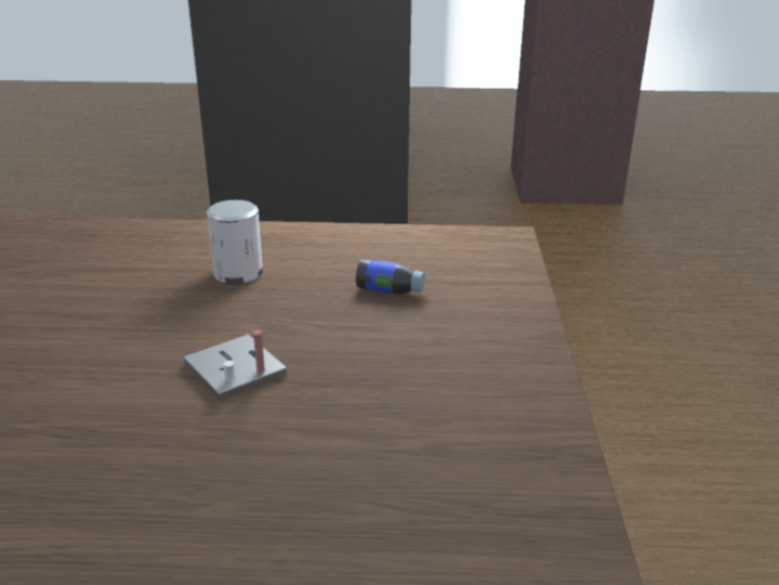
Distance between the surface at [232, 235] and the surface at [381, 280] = 22.5 centimetres
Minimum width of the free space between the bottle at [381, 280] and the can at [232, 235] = 15.3 centimetres
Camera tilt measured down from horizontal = 28 degrees
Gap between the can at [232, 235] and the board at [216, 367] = 16.2 centimetres
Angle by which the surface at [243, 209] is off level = 2 degrees
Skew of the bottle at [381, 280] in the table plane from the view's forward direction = 72 degrees
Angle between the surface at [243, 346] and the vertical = 89 degrees
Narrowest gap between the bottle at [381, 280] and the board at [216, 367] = 19.4 centimetres
